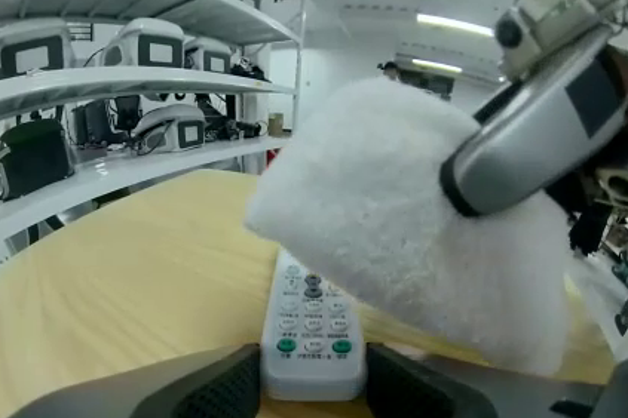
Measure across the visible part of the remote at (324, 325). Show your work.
True span: about 4.4 cm
Endpoints: (265, 325), (360, 325)
Span in the image = 360 - 265 = 95 px
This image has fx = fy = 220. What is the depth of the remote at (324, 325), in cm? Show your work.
Distance from the camera = focal length * true span / span in the image = 220 * 4.4 / 95 = 10.2 cm
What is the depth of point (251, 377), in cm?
8.0
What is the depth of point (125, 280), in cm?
14.8
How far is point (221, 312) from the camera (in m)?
0.13
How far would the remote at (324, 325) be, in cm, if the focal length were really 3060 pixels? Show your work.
Distance from the camera = focal length * true span / span in the image = 3060 * 4.4 / 95 = 141.7 cm
